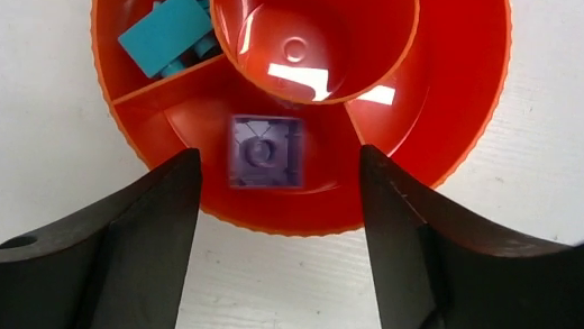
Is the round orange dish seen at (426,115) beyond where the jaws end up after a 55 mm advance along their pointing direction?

no

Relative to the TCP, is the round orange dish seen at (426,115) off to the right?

yes

